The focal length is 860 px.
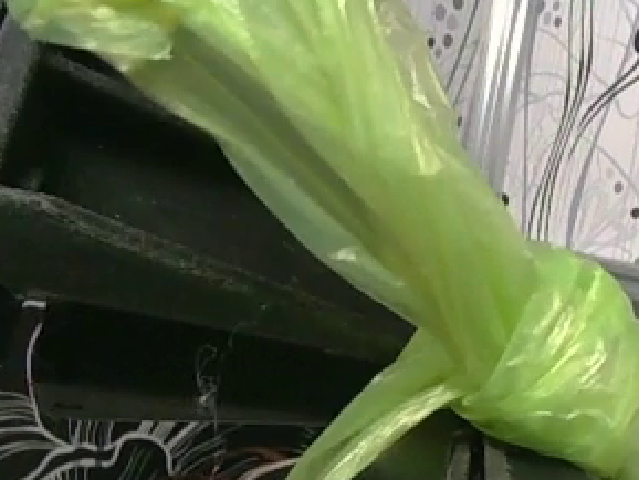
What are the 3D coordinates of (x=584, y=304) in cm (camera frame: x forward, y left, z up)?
(10.7, -3.4, -0.8)

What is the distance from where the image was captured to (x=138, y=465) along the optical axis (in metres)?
0.725

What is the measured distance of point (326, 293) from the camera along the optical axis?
15.2 centimetres

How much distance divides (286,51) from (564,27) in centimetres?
76.5

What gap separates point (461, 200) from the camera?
0.337ft

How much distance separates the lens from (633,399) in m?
0.100

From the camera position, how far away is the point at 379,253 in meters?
0.105

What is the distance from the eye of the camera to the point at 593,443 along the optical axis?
0.097m

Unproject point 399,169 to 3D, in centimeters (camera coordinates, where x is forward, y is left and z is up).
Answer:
(10.0, -0.9, 0.8)

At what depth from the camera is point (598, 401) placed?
9.9 cm

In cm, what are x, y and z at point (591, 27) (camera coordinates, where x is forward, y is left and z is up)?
(77.8, -25.2, 19.8)

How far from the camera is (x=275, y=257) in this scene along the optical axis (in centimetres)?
15.3

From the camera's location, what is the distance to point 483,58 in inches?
33.35

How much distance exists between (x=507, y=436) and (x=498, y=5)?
2.606ft

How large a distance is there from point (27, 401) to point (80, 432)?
50 millimetres

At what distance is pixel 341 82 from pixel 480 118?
0.775 metres
